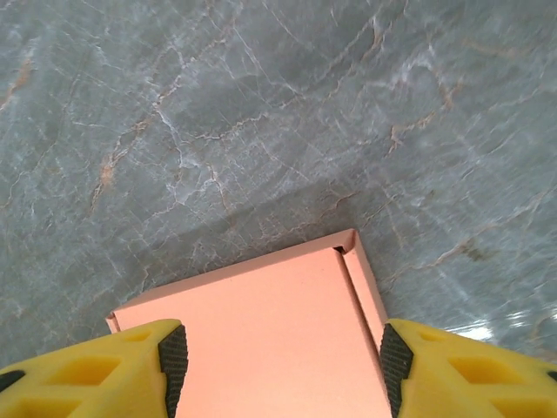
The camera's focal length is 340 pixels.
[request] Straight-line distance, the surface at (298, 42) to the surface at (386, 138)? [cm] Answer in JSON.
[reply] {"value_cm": 7.2}
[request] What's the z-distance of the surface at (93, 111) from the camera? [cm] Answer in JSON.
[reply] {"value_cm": 23.5}
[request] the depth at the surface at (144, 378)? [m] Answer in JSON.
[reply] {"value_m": 0.068}
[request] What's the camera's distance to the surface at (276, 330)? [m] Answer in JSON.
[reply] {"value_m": 0.170}
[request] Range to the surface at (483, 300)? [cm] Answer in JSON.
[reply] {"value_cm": 17.8}
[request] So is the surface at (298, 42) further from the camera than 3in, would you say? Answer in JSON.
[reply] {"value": true}
